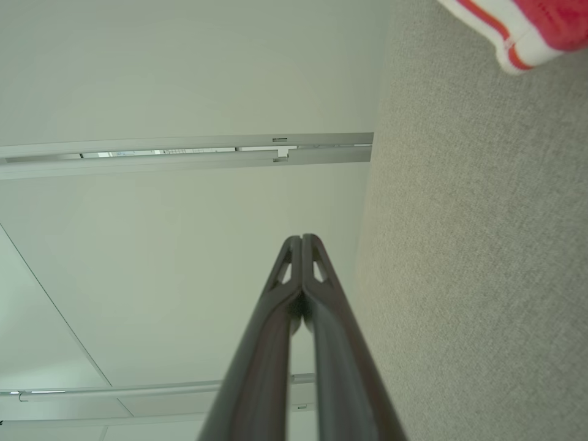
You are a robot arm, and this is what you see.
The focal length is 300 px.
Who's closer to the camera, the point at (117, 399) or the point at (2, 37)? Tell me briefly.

The point at (2, 37), I think.

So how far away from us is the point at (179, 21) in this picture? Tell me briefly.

About 52.7 cm.

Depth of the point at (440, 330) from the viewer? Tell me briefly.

About 23.6 cm.

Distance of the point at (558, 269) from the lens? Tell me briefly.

Roughly 13.3 cm.

